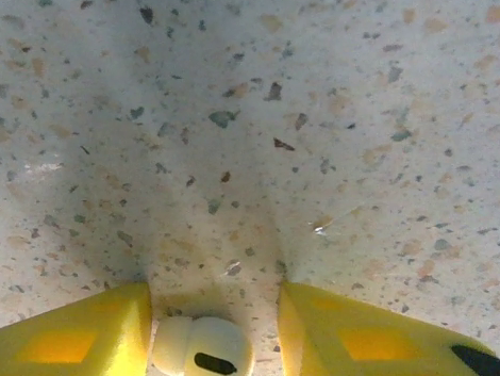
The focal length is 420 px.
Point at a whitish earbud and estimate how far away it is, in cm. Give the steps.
Location: (204, 357)
Endpoints: (153, 357), (253, 357)
Size in the image = 253 − 153 = 100 px
Actual size ≈ 2.2 cm
Depth = focal length × actual size ÷ size in the image = 420 × 2.2 ÷ 100 = 9.2 cm
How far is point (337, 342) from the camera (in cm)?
6.5
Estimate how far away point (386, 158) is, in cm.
7.5
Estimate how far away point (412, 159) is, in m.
0.076
